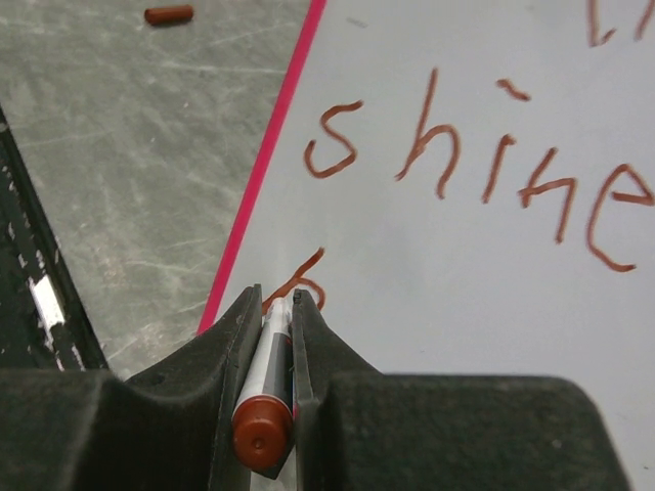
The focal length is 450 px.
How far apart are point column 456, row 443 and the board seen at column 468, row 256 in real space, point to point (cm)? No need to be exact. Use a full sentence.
A string stretched from point column 456, row 443 to the board seen at column 468, row 256 would measure 19 centimetres.
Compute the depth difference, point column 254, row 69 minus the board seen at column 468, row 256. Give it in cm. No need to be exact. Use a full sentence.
How much farther point column 254, row 69 is than the board seen at column 468, row 256 from the camera: 16 centimetres.
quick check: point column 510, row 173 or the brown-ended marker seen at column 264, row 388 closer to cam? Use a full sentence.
Of point column 510, row 173 and the brown-ended marker seen at column 264, row 388, nearest the camera position is the brown-ended marker seen at column 264, row 388.
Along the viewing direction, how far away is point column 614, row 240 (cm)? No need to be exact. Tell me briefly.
Point column 614, row 240 sits 21 centimetres from the camera.
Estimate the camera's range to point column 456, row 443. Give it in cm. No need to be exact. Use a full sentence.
The distance from the camera to point column 456, row 443 is 3 centimetres.
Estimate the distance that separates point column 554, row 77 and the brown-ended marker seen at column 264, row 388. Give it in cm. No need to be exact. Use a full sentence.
Going straight from point column 554, row 77 to the brown-ended marker seen at column 264, row 388 covers 18 centimetres.
